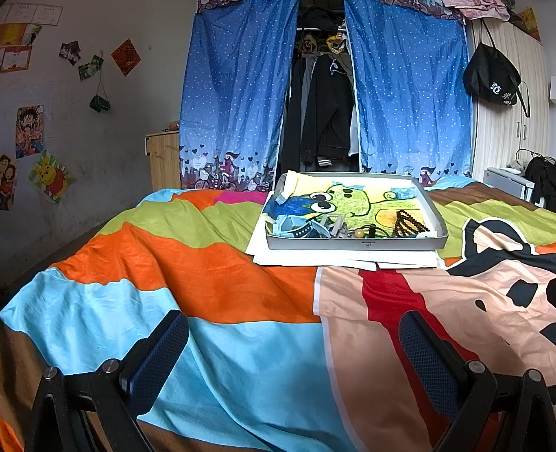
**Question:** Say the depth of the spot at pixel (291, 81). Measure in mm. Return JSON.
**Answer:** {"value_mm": 1135}

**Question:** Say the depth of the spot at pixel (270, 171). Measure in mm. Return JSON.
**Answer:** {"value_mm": 1292}

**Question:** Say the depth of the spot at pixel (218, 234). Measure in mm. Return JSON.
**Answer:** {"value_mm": 522}

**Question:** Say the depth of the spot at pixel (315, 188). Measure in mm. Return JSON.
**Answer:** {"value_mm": 618}

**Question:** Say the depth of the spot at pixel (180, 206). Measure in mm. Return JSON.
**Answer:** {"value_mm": 654}

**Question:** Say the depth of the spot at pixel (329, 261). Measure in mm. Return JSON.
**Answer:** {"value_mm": 428}

